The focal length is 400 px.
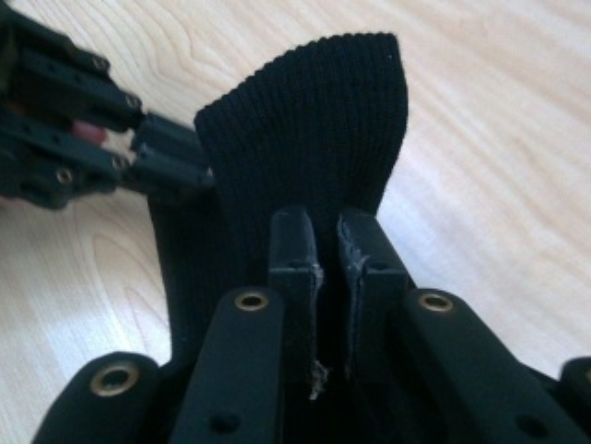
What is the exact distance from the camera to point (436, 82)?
0.843ft

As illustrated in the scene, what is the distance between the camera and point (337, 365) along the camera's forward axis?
8.8 centimetres

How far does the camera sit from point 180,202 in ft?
0.612

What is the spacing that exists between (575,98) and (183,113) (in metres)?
0.241

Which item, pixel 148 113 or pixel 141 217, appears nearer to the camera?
pixel 148 113

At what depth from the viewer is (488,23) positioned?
278 mm

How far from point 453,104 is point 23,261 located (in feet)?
0.883

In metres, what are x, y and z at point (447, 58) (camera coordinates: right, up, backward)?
(0.099, 0.107, -0.265)

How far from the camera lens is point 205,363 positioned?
0.187ft

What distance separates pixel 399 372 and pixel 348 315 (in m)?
0.015

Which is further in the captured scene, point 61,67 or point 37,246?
point 37,246

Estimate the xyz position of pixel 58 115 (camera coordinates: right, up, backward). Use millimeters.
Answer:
(-106, 48, -174)

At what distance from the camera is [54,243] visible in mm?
223

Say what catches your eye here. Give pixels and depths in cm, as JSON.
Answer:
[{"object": "cloth", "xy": [314, 121], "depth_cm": 10.1}]

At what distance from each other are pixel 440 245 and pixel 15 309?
227mm

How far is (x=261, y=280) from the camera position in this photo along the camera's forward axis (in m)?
0.102

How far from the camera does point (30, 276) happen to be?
215mm
